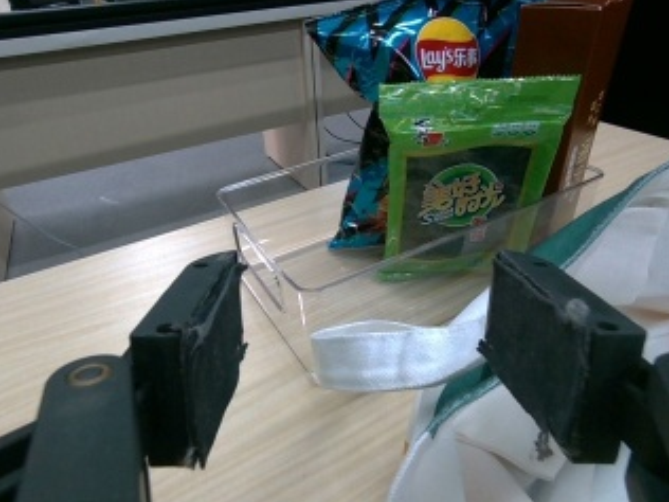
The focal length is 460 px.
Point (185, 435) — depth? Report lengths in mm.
Point (185, 435) appears at a camera distance of 73 mm.

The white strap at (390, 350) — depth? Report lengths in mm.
The white strap at (390, 350) appears at a camera distance of 182 mm.

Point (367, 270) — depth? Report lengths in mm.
Point (367, 270) appears at a camera distance of 256 mm.

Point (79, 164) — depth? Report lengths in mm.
Point (79, 164) appears at a camera distance of 1386 mm.

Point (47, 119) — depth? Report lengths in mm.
Point (47, 119) appears at a camera distance of 1286 mm.

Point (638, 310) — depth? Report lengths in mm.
Point (638, 310) appears at a camera distance of 272 mm.

